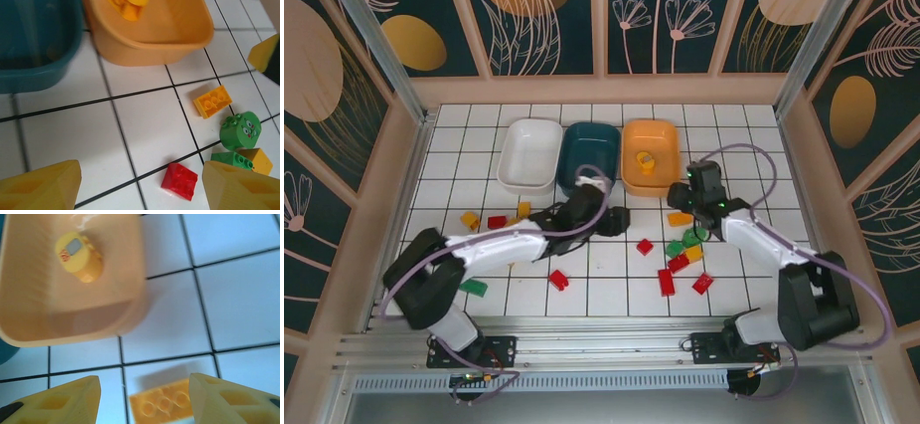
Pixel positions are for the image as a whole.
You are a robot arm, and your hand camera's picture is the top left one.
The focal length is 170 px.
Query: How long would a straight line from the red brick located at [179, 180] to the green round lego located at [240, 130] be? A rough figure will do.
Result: Around 0.12 m.
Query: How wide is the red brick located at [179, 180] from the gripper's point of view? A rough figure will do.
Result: Around 0.04 m.
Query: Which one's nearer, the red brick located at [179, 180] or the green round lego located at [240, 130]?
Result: The red brick.
